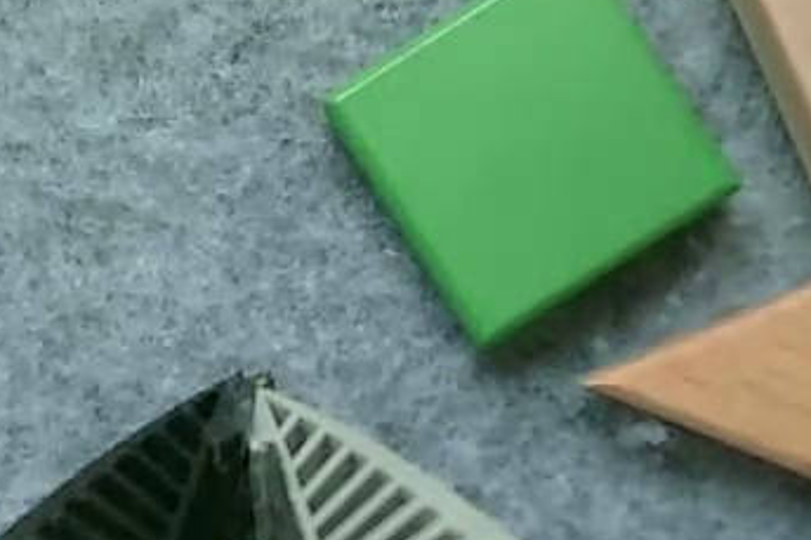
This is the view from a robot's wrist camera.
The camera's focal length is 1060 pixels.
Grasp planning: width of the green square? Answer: About 3.5 centimeters
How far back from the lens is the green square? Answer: About 12.2 centimeters
